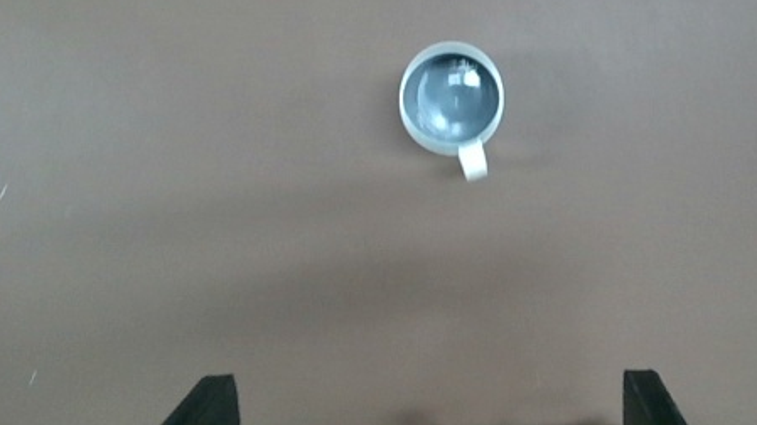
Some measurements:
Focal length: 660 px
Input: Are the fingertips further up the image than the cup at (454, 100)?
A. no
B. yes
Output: A
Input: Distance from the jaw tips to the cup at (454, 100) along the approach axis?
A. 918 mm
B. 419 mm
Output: B
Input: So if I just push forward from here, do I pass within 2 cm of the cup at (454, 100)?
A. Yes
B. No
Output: B
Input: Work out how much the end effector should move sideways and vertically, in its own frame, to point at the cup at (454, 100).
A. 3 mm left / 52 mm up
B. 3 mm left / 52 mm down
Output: A
